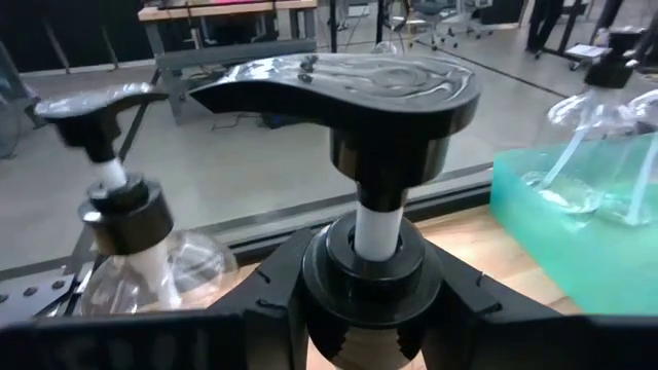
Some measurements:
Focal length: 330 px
The range from the camera to point column 98, row 154 is 12 centimetres.
In camera coordinates, point column 466, row 279 has a depth of 7 centimetres.
The camera is separated from point column 38, row 186 by 201 centimetres.
